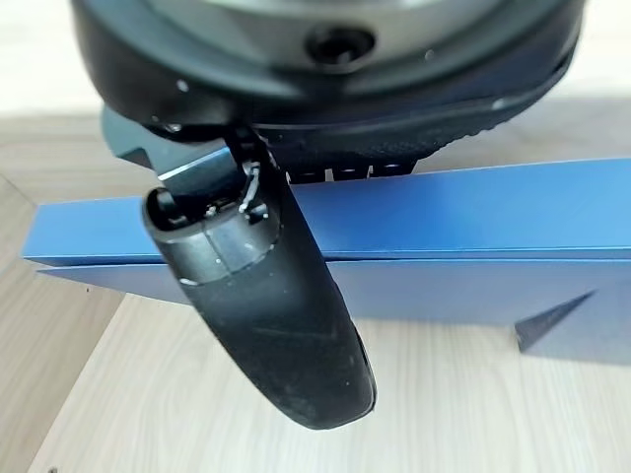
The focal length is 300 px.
Q: distance between the point at (x=233, y=204) and the point at (x=496, y=398)? (Unit: centimeters) Number only.
29.1
how far away is the point at (x=598, y=374) from the camera in this shot
(Unit: centimeters) Number only.
24.7
How far does the camera sit from the point at (x=175, y=123)? (Unit: centimeters) Number only.
5.3
how much deeper in the frame is the point at (x=496, y=398) than the point at (x=278, y=334)
(Unit: centimeters) Number only.
18.7
Which has more distance from the camera: the point at (x=233, y=204) or the point at (x=461, y=356)?
point at (x=461, y=356)
Distance of the point at (x=22, y=175) from the lens? (Unit: centimeters) Number only.
25.9
